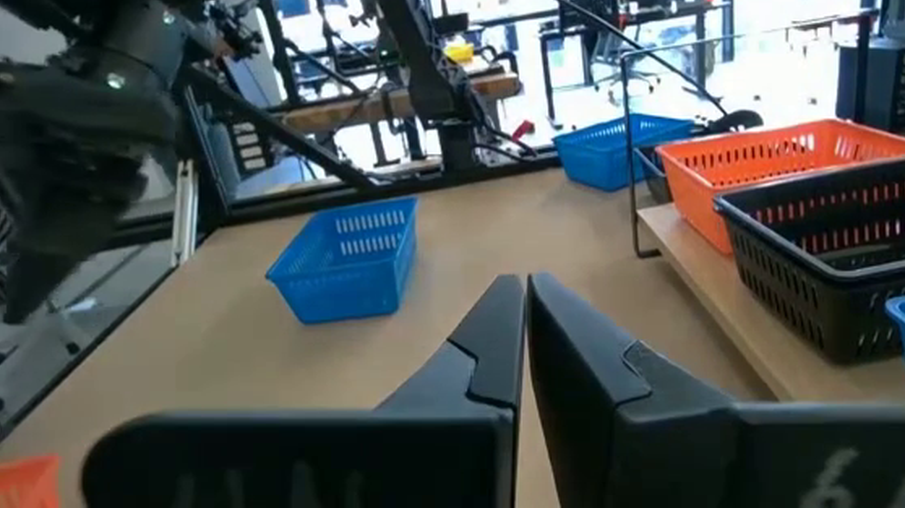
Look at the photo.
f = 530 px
If the goal is to move the gripper toward the black basket located at [863, 234], is the correct sideways direction left or right?
Answer:
right
In the picture, would the black basket located at [863, 234] be moved right or left to get to the orange basket located at [719, 164]?
Answer:
left
